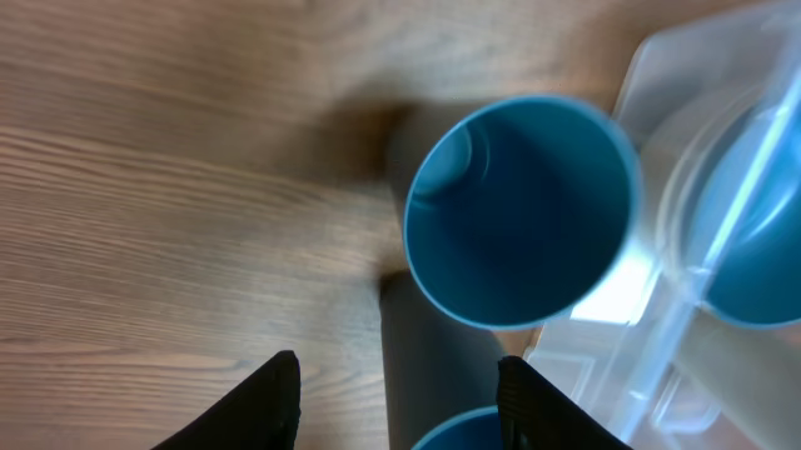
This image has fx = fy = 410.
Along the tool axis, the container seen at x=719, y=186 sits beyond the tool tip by 0.12 m.
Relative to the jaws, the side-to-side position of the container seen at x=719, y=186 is 0.16 m to the right.
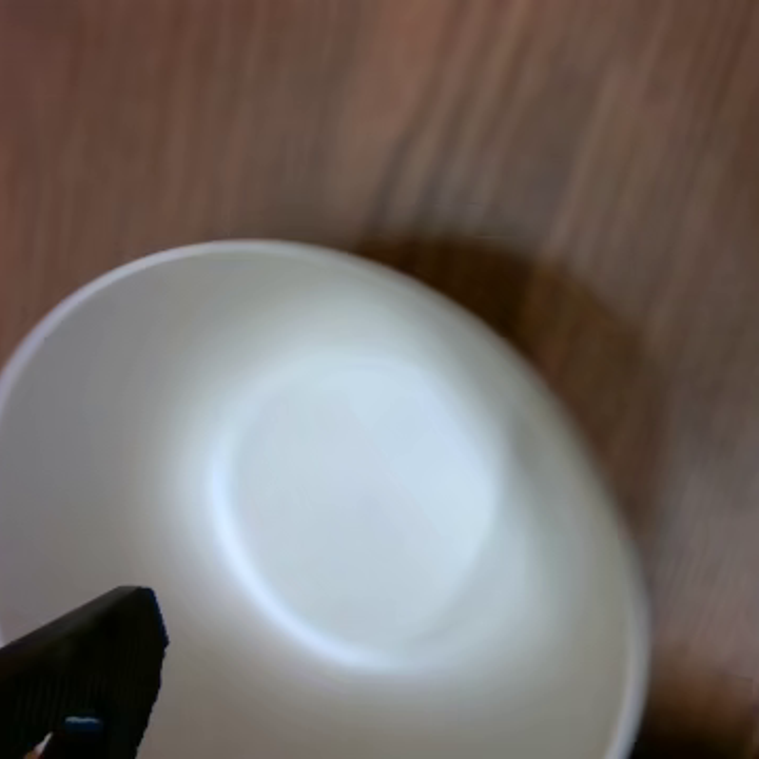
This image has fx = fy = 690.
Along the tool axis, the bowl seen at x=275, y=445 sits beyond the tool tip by 0.12 m.
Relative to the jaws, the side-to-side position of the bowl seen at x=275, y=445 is 0.07 m to the left.
